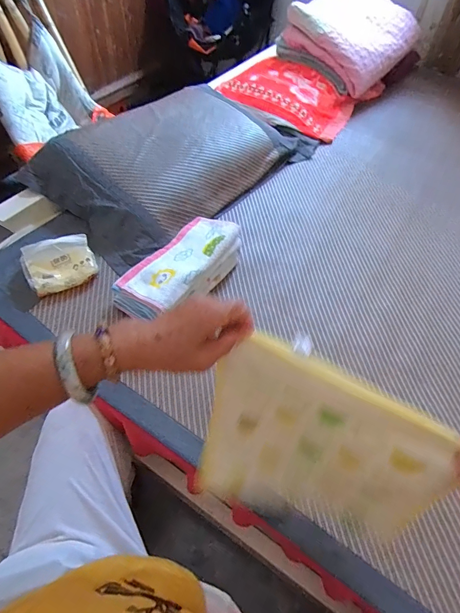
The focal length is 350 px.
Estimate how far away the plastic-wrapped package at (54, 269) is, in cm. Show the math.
Endpoints: (24, 275), (93, 254)
Physical size: about 14.0 cm
Size in the image = sqrt((93 - 24)^2 + (275 - 254)^2) = 72 px
Depth = focal length * physical size / size in the image = 350 * 14.0 / 72 = 68.1 cm
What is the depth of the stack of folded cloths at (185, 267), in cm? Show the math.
Endpoints: (126, 314), (238, 225)
Physical size: about 28.0 cm
Size in the image = sqrt((238 - 126)^2 + (314 - 225)^2) = 143 px
Depth = focal length * physical size / size in the image = 350 * 28.0 / 143 = 68.5 cm
